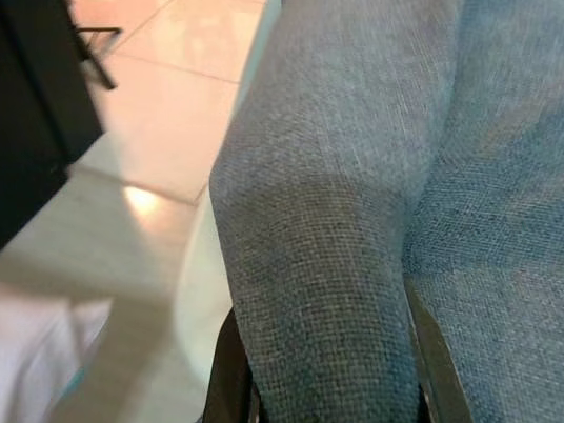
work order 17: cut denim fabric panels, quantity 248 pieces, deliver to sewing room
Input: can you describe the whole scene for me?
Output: a piece of blue-grey woven fabric fills much of the view, with a fold of it bunched up between dark gripper fingers at the bottom. behind it there's a pale, shiny tiled floor with a bright reflection. a black object stands at the upper left, and something whitish and blurry is at the lower left.
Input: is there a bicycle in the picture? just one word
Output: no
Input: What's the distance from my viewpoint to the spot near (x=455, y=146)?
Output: about 11.9 cm
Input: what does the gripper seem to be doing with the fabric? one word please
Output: grasping
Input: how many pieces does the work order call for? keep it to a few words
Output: 248 pieces
